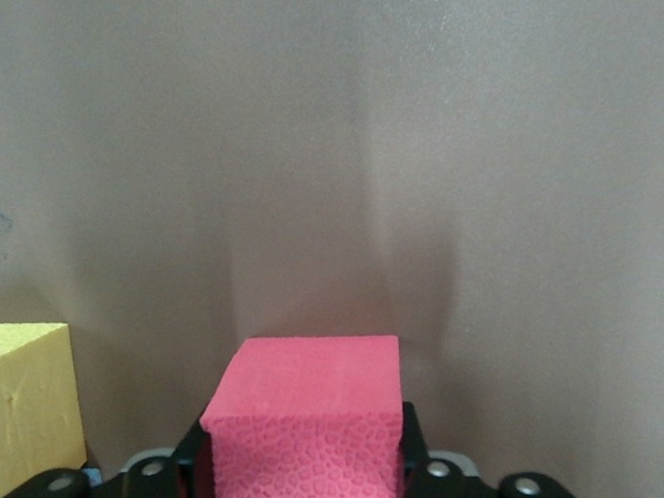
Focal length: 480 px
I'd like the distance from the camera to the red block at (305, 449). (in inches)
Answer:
~4.8 in
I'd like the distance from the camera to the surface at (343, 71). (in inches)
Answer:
~6.7 in
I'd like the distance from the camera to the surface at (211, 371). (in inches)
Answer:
~7.6 in
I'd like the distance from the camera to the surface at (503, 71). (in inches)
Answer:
~6.6 in
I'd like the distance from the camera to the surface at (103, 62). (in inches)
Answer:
~7.0 in
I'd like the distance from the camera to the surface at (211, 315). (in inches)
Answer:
~7.4 in
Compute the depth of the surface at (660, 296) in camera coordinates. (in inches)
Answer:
~6.8 in
